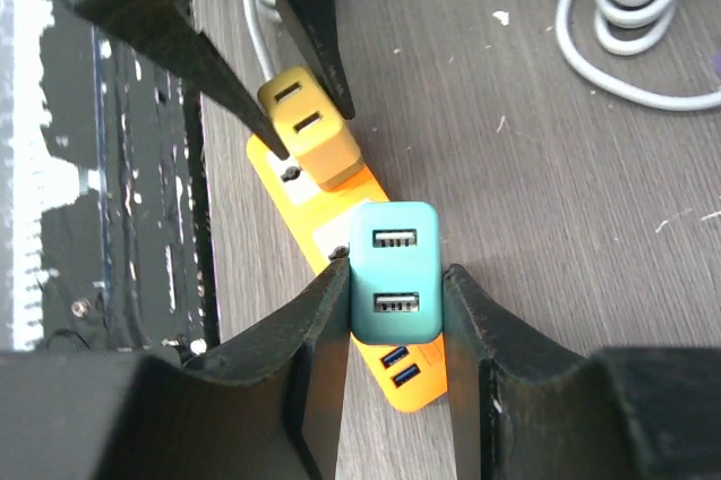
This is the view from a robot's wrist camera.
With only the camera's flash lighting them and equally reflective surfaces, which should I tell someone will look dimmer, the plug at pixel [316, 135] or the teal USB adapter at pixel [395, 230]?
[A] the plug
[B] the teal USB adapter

A

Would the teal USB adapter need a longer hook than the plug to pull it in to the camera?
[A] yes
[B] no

B

